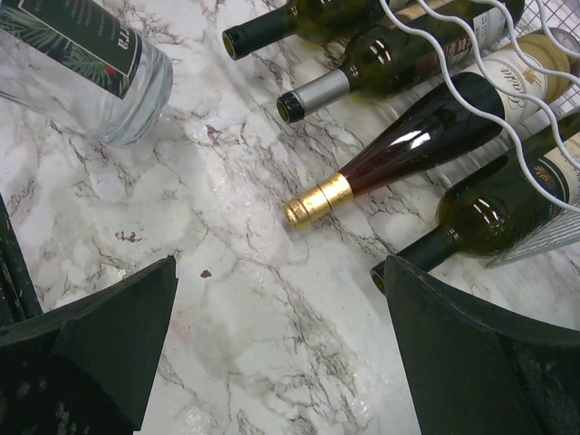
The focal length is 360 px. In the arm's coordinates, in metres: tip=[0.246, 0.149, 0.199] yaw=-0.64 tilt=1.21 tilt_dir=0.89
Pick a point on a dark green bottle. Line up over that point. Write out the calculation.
Dark green bottle: at (492, 208)
Going straight down, the gripper lands at: (268, 309)
Offset right in the picture ~ 0.185 m
Offset up in the picture ~ 0.074 m
Picture right, in the arm's axes = (cos(yaw), sin(yaw)) = (cos(-0.64), sin(-0.64)) = (0.802, -0.597)
Picture up, in the arm's axes = (-sin(yaw), cos(yaw)) = (0.597, 0.802)
Move = offset right * picture right + offset up * picture up = 0.185 * (0.802, -0.597) + 0.074 * (0.597, 0.802) = (0.193, -0.051) m
New position = tip + move = (0.246, 0.149) + (0.193, -0.051) = (0.439, 0.098) m
Distance to move = sqrt(0.193**2 + (-0.051)**2) = 0.200 m
Already lined up (within 0.02 m)? 0.200 >= 0.02, so no
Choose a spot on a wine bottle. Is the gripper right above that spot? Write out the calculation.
Wine bottle: at (438, 130)
Going straight down, the gripper lands at: (268, 309)
Offset right in the picture ~ 0.153 m
Offset up in the picture ~ 0.153 m
Picture right, in the arm's axes = (cos(yaw), sin(yaw)) = (cos(-0.64), sin(-0.64)) = (0.802, -0.597)
Picture up, in the arm's axes = (-sin(yaw), cos(yaw)) = (0.597, 0.802)
Move = offset right * picture right + offset up * picture up = 0.153 * (0.802, -0.597) + 0.153 * (0.597, 0.802) = (0.214, 0.031) m
New position = tip + move = (0.246, 0.149) + (0.214, 0.031) = (0.460, 0.180) m
Distance to move = sqrt(0.214**2 + 0.031**2) = 0.216 m
Lined up (within 0.02 m)? 0.216 >= 0.02, so no
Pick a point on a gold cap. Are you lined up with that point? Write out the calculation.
Gold cap: at (304, 208)
Going straight down, the gripper lands at: (268, 309)
Offset right in the picture ~ 0.030 m
Offset up in the picture ~ 0.085 m
Picture right, in the arm's axes = (cos(yaw), sin(yaw)) = (cos(-0.64), sin(-0.64)) = (0.802, -0.597)
Picture up, in the arm's axes = (-sin(yaw), cos(yaw)) = (0.597, 0.802)
Move = offset right * picture right + offset up * picture up = 0.030 * (0.802, -0.597) + 0.085 * (0.597, 0.802) = (0.075, 0.050) m
New position = tip + move = (0.246, 0.149) + (0.075, 0.050) = (0.321, 0.199) m
Distance to move = sqrt(0.075**2 + 0.050**2) = 0.090 m
Lined up (within 0.02 m)? 0.090 >= 0.02, so no
